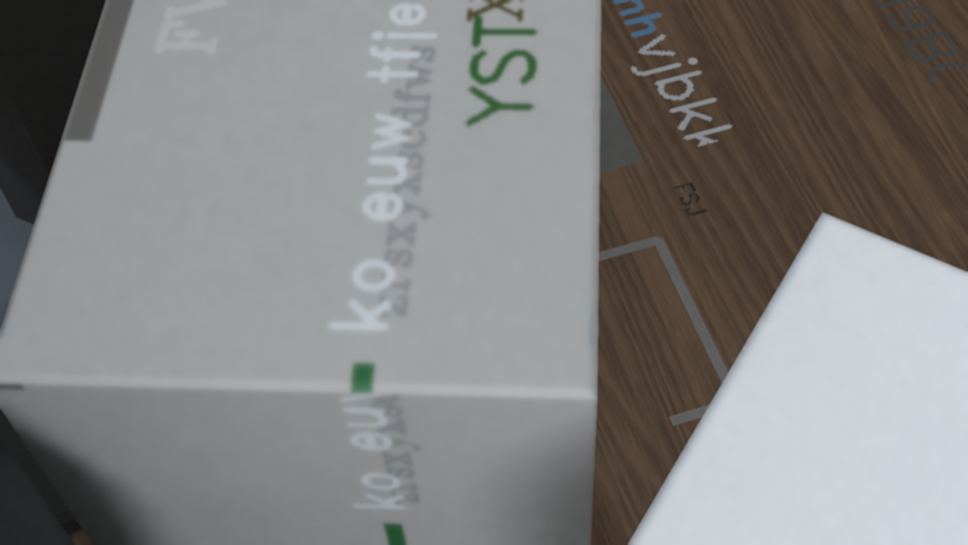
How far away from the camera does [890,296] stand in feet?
0.420

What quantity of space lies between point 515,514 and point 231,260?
0.046 metres

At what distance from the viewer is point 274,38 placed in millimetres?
171

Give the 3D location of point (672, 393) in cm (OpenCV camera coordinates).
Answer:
(5.1, 3.3, 36.3)

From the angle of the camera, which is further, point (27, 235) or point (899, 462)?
point (27, 235)

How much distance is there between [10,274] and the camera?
384mm

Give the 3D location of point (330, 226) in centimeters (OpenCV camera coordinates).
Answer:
(-1.8, -0.5, 15.3)

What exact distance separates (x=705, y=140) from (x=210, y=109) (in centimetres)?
27.1

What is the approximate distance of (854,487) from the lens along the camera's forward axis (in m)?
0.116

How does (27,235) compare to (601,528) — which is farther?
(27,235)

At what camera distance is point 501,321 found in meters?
0.144

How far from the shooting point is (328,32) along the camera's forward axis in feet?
0.563

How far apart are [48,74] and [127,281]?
0.218 meters

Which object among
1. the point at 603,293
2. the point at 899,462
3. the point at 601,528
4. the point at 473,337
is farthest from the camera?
the point at 603,293

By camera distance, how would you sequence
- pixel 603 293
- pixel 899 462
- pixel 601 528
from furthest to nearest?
pixel 603 293 > pixel 601 528 > pixel 899 462

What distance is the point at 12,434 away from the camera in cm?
35.3

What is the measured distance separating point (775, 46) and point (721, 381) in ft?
0.428

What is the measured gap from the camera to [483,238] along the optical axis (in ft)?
0.496

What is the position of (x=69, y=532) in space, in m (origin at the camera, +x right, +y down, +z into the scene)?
(-0.107, 0.067, 0.344)

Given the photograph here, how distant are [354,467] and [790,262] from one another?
25.5cm

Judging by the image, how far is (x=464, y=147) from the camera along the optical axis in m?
0.159
